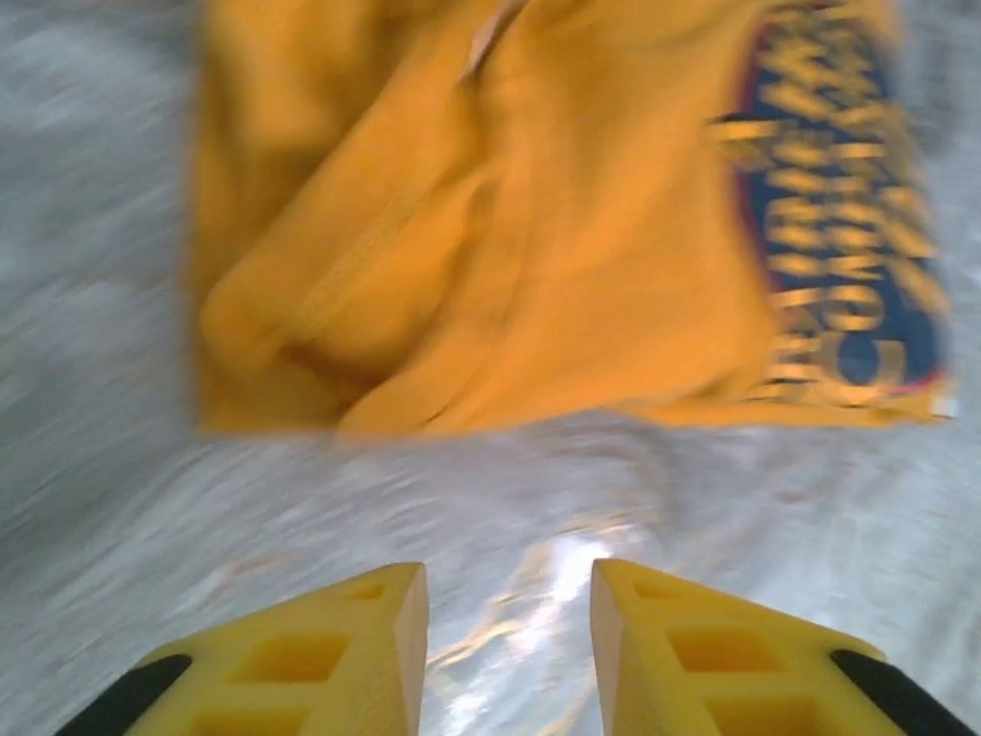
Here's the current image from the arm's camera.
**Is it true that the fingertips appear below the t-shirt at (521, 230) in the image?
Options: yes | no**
yes

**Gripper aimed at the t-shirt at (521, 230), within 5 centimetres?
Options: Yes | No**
Yes

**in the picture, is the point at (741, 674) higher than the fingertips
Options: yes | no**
no

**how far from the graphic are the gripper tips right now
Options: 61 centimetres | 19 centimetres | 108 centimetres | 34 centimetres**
19 centimetres

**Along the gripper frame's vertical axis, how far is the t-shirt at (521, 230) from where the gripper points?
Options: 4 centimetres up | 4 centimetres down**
4 centimetres up

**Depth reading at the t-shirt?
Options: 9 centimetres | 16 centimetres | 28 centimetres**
16 centimetres

